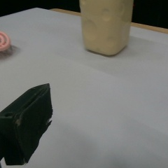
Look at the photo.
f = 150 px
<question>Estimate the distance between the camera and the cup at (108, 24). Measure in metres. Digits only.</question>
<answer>0.261</answer>
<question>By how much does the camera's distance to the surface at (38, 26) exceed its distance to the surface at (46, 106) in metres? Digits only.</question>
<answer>0.392</answer>
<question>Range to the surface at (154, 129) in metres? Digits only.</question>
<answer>0.171</answer>
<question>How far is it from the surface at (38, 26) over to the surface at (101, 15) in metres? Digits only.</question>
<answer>0.282</answer>
